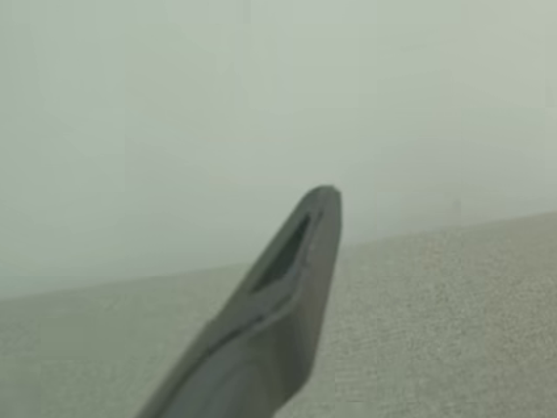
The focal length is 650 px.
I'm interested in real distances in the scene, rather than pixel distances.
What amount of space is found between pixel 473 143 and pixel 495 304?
23.6 centimetres

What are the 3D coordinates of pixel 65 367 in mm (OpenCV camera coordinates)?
(-87, 66, 312)

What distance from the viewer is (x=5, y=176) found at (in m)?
0.52

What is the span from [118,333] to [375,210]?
252mm

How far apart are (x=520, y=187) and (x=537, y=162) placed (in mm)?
26

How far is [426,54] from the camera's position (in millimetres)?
472

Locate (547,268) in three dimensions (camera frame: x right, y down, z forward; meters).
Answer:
(0.136, 0.033, 0.317)

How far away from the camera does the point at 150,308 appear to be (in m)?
0.35

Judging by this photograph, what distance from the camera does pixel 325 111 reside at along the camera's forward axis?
1.618 ft

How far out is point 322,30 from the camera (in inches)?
18.37

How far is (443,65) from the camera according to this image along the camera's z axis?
0.47 m

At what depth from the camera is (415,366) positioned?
0.27 meters

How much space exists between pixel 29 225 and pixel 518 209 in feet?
1.24

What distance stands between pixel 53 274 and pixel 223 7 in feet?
0.80

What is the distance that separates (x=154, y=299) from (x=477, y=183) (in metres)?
0.28

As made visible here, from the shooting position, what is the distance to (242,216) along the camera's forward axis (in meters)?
0.53

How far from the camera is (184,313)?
0.34 m

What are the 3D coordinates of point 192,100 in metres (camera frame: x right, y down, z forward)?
(-0.061, -0.080, 0.492)
